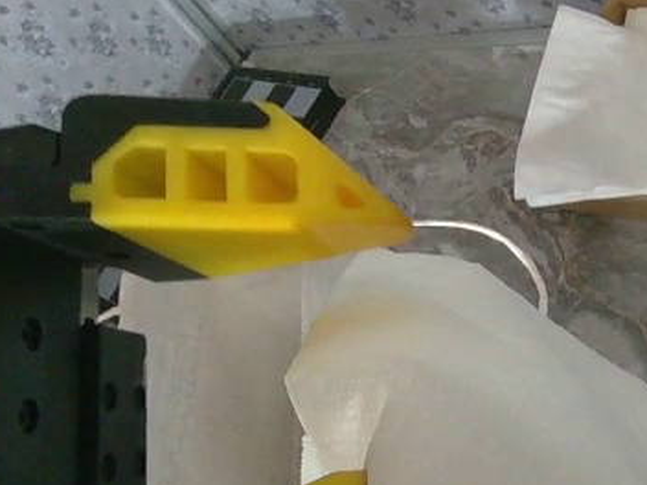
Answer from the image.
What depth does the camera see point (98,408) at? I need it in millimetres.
165 millimetres
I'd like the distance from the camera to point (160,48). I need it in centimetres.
98 centimetres
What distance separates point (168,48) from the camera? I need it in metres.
0.99 metres
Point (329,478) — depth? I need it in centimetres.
9 centimetres
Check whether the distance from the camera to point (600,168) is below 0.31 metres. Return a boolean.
false
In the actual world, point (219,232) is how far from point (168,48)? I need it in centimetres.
91 centimetres
